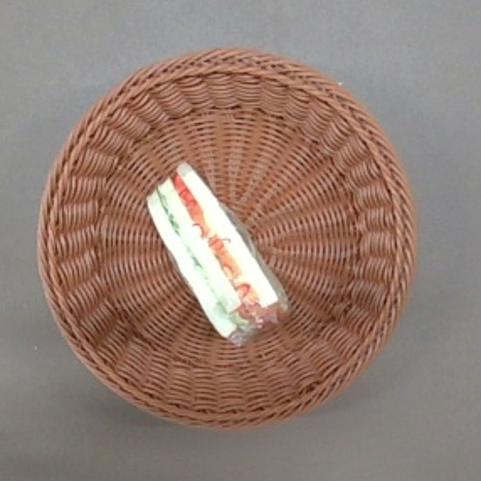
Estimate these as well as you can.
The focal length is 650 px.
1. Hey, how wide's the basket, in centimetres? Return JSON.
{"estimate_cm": 28.8}
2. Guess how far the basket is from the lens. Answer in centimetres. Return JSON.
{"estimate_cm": 52.3}
